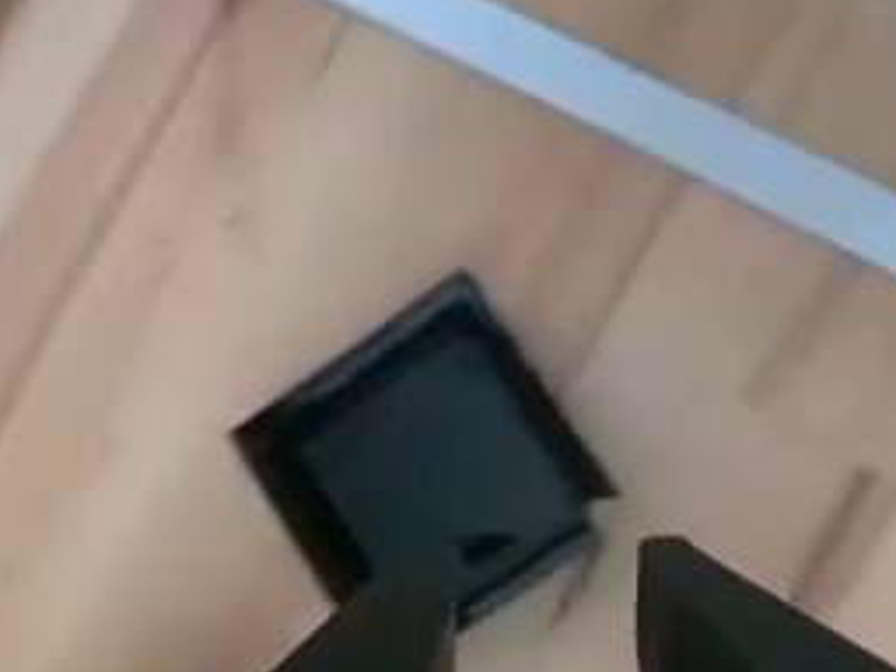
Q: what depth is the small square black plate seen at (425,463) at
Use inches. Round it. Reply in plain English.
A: Close to 10 in.
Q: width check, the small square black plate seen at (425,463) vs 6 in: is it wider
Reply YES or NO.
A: NO.
